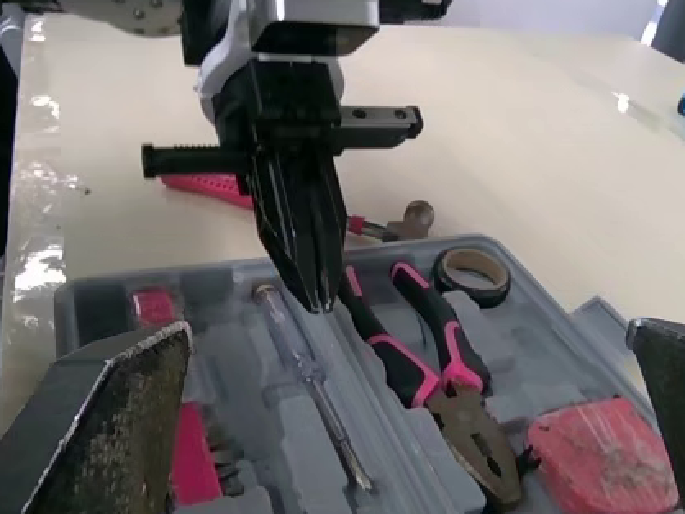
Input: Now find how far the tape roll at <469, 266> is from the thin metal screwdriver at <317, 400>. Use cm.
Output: Close to 13.1 centimetres.
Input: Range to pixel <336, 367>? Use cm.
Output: About 28.1 centimetres.
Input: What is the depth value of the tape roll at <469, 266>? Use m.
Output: Depth: 0.353 metres.
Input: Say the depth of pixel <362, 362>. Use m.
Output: That's 0.285 metres.
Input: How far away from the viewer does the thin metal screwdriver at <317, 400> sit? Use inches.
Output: The thin metal screwdriver at <317, 400> sits about 10.5 inches away.
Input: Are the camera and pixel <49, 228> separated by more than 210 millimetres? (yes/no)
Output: yes
